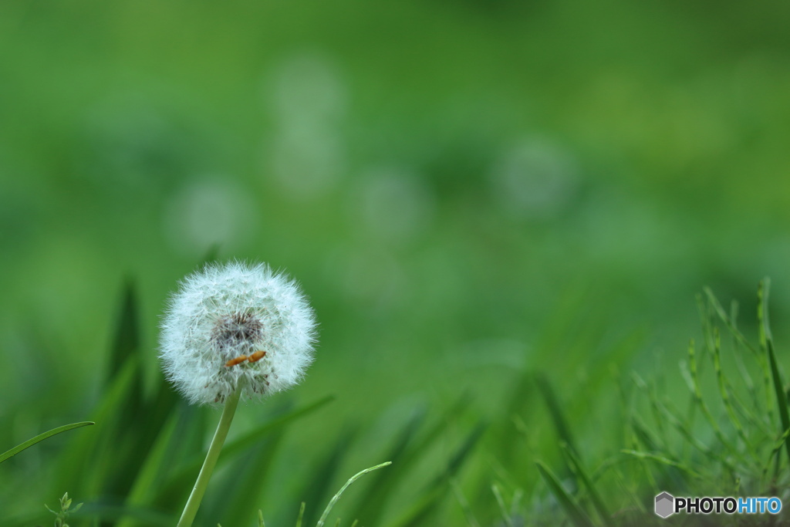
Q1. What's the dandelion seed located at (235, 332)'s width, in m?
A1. 0.044 metres

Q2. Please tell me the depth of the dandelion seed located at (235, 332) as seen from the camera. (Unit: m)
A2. 0.290 metres

